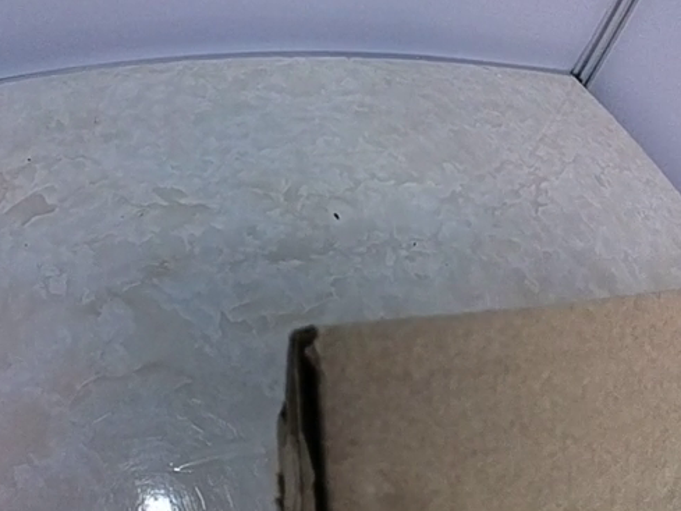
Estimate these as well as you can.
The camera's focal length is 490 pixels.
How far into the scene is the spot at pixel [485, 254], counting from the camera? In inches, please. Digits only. 16.0
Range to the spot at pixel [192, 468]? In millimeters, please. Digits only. 248
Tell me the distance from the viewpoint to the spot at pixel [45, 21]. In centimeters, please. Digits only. 40.7
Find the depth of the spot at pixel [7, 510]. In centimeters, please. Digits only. 20.0
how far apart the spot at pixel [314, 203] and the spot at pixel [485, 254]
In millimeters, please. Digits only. 150
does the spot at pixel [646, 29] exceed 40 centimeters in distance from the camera yep
